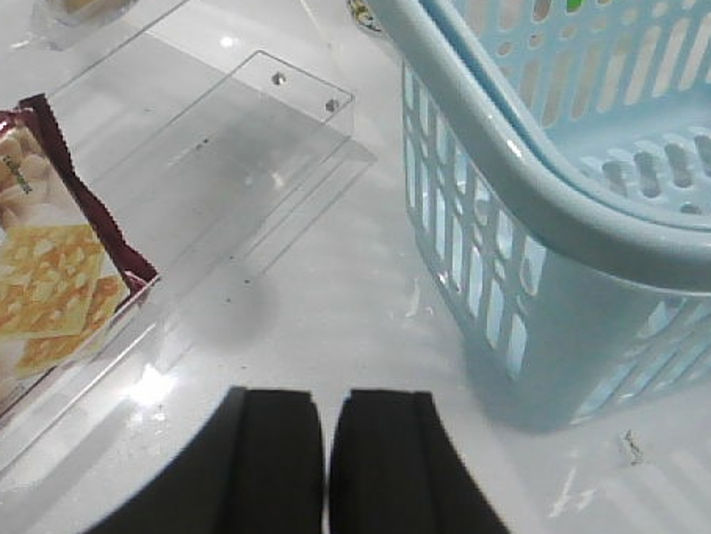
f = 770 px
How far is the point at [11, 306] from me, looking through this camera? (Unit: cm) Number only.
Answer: 33.7
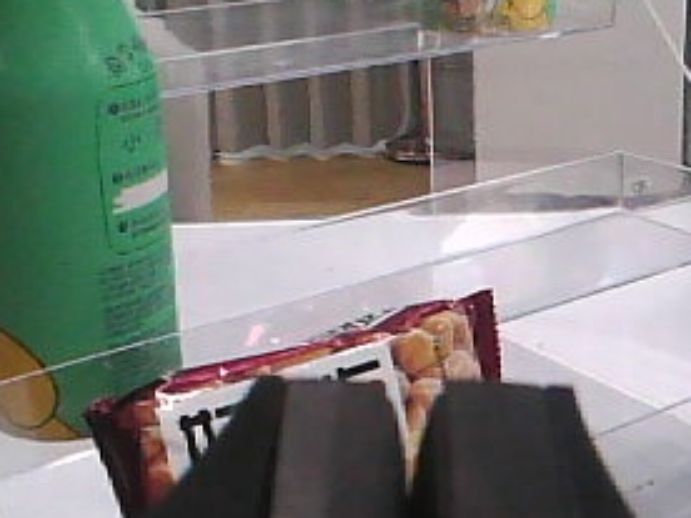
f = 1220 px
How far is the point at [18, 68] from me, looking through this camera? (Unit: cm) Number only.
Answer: 36.0
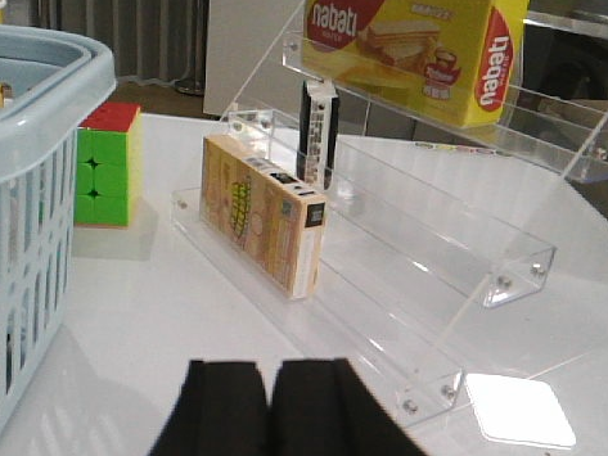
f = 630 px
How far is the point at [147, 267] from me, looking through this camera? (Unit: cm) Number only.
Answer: 50.5
